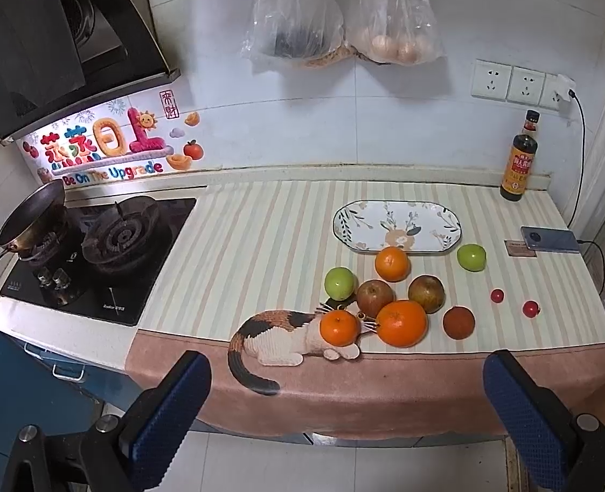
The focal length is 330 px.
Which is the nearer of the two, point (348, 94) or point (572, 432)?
point (572, 432)

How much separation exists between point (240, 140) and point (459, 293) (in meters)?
0.64

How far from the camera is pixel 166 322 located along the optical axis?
625 mm

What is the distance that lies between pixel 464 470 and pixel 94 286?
1341 millimetres

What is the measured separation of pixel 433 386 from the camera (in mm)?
465

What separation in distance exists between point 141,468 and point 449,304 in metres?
0.59

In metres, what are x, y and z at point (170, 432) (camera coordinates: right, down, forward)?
(-0.043, 0.057, 0.085)

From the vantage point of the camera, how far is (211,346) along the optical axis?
0.57 metres

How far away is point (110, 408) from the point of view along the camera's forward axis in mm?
1227

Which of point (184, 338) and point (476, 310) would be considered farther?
point (184, 338)

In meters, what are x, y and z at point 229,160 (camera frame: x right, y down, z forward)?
(-0.204, -0.235, 0.879)

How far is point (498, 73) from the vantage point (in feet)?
1.86

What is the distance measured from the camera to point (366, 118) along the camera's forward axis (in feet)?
2.40

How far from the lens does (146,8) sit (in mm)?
543

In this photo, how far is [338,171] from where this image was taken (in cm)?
84.5

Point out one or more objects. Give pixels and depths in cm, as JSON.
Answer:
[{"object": "green apple", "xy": [340, 283], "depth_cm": 58.4}, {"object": "dark reddish fruit", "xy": [458, 323], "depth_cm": 49.7}, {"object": "bare floral oval plate", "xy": [429, 234], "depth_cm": 68.4}, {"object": "striped cloth", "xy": [257, 256], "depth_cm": 71.7}]

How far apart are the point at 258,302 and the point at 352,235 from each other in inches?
9.66
